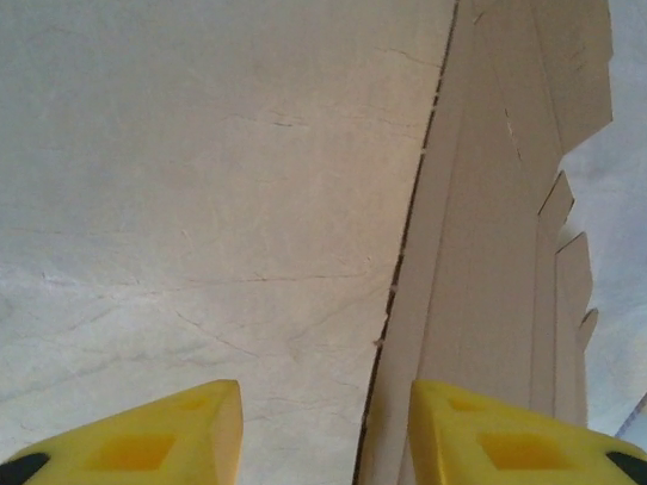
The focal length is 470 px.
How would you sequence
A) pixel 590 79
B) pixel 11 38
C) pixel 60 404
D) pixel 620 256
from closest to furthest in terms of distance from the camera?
pixel 11 38 → pixel 60 404 → pixel 590 79 → pixel 620 256

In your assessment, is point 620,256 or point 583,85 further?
point 620,256

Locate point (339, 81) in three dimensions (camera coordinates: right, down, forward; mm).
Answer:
(7, -72, 208)

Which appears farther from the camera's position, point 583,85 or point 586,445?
point 583,85

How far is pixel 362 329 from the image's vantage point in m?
0.293

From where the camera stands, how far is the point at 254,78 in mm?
190

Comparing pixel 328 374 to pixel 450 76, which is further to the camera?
pixel 328 374

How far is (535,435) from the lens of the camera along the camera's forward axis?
0.232ft

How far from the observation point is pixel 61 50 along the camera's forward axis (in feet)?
0.515

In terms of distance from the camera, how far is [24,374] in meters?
0.207

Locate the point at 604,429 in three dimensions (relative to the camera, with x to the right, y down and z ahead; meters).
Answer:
(0.348, 0.232, 0.582)

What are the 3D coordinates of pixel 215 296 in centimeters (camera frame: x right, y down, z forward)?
(-5.3, 2.6, 23.3)

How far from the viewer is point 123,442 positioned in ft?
0.234

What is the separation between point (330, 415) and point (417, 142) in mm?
191

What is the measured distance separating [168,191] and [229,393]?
133 millimetres

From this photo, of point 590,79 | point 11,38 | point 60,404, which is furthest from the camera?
point 590,79

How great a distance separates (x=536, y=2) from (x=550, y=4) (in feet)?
0.036

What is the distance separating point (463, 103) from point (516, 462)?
0.203 m

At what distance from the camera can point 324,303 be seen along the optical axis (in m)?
0.267

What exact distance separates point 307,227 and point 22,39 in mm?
139

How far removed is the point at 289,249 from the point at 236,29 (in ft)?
0.351

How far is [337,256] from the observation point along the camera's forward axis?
0.256 m

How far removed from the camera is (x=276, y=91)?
19.7 centimetres
